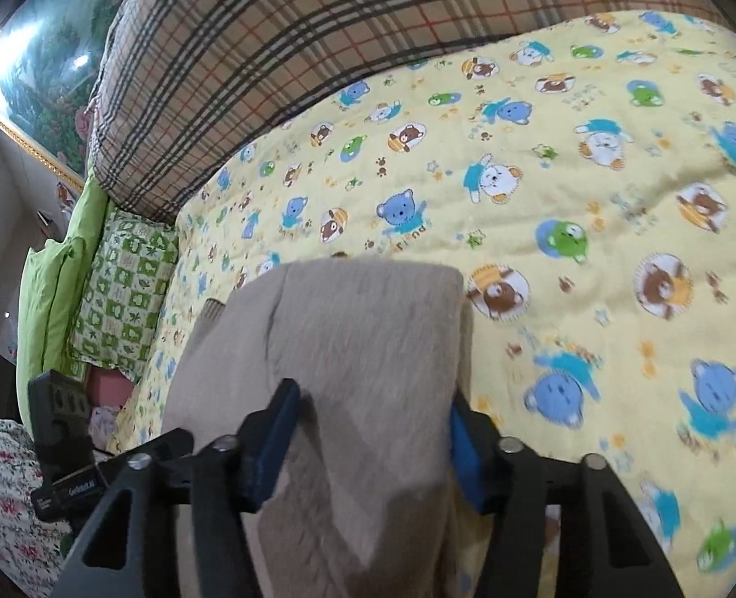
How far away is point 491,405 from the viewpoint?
0.411 feet

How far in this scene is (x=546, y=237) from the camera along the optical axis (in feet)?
0.452

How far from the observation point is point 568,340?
117mm

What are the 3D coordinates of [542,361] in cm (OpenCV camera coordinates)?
(7.9, 2.8, 12.0)

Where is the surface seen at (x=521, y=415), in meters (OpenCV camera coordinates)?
(0.068, 0.051, 0.116)

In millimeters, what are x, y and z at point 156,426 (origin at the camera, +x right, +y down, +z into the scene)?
(-307, 182, 339)

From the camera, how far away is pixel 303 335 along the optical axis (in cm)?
14.3

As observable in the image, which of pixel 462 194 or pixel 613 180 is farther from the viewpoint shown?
pixel 462 194

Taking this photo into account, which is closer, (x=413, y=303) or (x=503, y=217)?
(x=413, y=303)

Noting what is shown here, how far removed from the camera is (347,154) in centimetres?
23.8

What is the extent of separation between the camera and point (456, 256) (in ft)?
0.534

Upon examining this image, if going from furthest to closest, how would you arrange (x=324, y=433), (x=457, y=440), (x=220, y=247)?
1. (x=220, y=247)
2. (x=324, y=433)
3. (x=457, y=440)

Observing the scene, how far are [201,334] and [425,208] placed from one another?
0.671 ft

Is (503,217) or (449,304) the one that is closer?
(449,304)

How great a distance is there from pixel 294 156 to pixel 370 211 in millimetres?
159

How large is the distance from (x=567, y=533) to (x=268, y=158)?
15.74 inches

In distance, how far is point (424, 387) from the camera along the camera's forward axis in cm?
10.5

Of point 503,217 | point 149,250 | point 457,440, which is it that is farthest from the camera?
point 149,250

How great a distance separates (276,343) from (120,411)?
637mm

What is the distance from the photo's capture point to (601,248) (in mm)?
118

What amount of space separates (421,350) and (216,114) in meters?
0.399

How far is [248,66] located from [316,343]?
1.059 feet

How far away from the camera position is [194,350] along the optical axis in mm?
220
